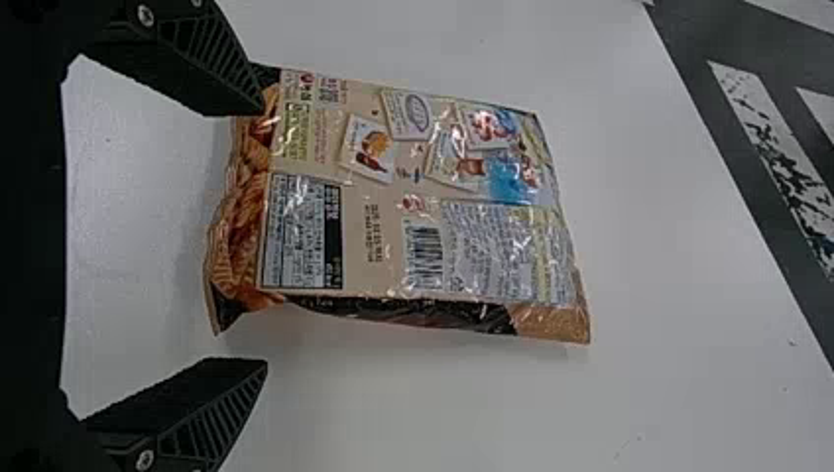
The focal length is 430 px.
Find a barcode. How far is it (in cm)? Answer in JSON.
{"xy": [423, 244], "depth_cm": 22.1}
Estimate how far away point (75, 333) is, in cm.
18.3
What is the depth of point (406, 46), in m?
0.35
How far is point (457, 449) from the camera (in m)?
0.21
